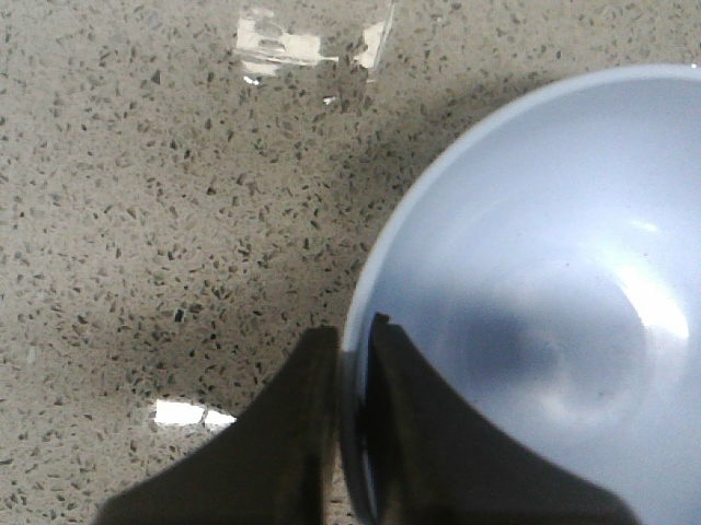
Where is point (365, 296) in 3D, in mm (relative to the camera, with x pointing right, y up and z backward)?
(3, -12, -108)

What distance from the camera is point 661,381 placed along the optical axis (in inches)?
6.44

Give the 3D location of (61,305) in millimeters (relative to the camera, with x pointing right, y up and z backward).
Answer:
(-83, -19, -155)

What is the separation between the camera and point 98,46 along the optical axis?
0.524 ft

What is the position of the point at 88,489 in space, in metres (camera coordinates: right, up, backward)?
(-0.074, -0.071, -0.152)

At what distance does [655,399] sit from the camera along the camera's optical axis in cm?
16.4

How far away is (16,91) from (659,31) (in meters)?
0.20

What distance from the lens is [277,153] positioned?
16.1cm

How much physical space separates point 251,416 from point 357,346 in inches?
1.26

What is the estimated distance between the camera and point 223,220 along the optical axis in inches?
6.25

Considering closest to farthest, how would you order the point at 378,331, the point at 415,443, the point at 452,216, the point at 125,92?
the point at 415,443, the point at 378,331, the point at 452,216, the point at 125,92

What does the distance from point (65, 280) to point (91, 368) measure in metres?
0.03

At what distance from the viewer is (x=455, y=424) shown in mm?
79

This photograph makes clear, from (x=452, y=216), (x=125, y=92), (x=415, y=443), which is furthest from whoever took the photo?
(x=125, y=92)

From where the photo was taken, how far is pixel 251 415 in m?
0.08

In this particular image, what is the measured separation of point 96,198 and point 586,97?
0.434 feet

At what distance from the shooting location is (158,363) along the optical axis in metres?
0.15

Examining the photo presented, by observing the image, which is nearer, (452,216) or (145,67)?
(452,216)

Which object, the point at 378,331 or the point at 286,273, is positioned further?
the point at 286,273

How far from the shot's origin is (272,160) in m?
0.16

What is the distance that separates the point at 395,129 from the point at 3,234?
11.8 cm

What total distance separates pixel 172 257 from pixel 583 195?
0.12 meters
